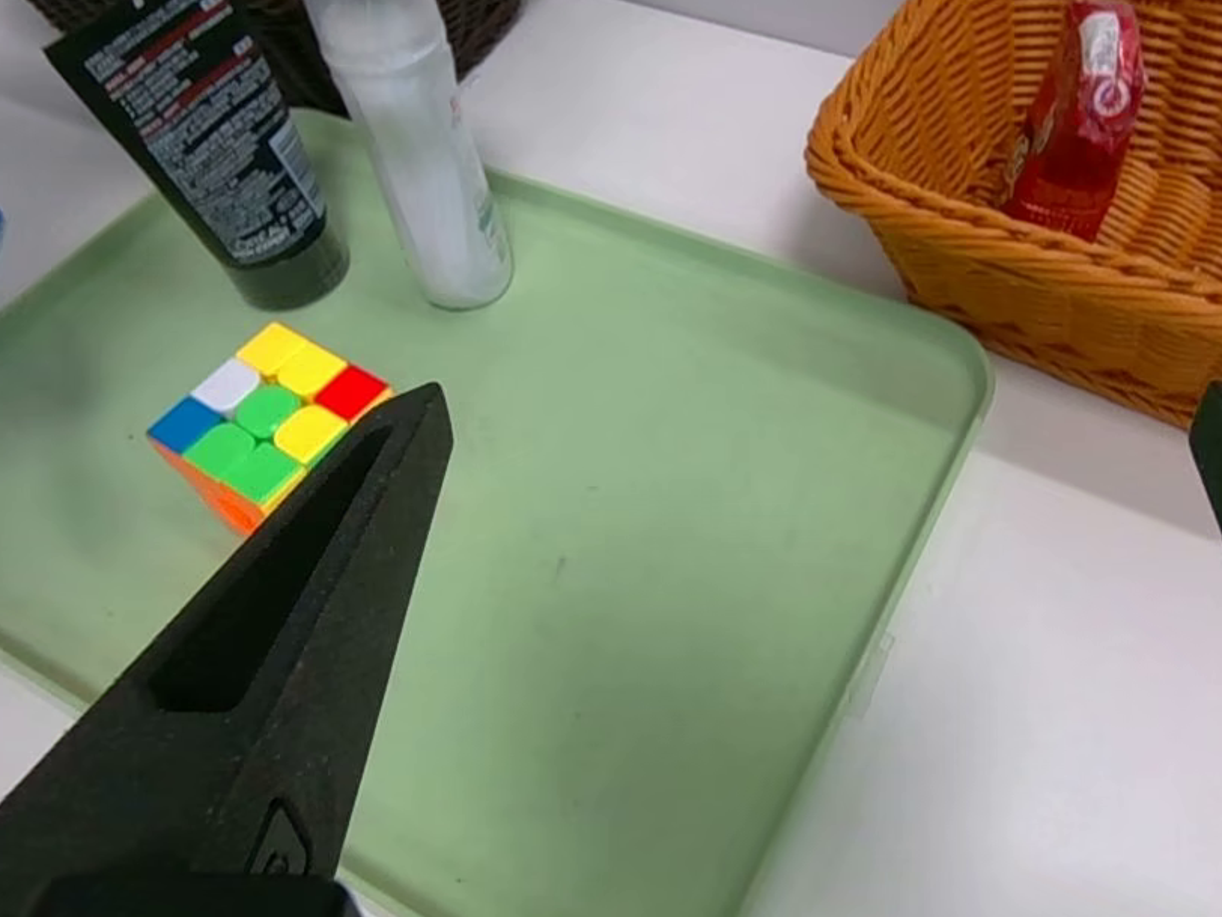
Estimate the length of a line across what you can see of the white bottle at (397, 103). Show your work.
True size ≈ 3.6 cm
Endpoints: (355, 119), (455, 83)
Size in the image = √((455 − 355)² + (119 − 83)²) = 106 px
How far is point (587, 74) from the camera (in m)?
0.511
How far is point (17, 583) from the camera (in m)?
0.339
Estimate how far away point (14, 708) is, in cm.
31.2
